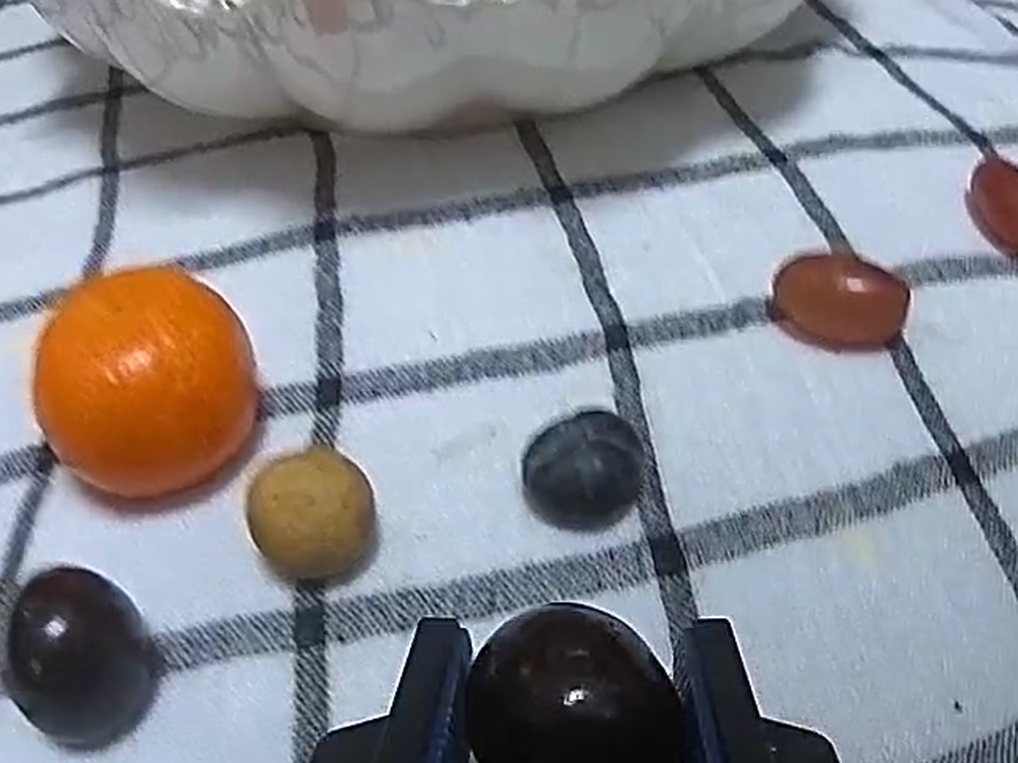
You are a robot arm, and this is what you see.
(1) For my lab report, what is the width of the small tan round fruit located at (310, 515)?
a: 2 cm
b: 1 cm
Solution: a
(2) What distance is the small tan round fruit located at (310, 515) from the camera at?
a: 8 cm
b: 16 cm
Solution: b
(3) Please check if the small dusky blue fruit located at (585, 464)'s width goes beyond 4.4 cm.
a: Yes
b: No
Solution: b
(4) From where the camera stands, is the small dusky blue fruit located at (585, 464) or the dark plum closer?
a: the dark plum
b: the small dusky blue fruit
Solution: a
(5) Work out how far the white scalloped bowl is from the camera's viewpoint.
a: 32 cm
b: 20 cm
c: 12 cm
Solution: b
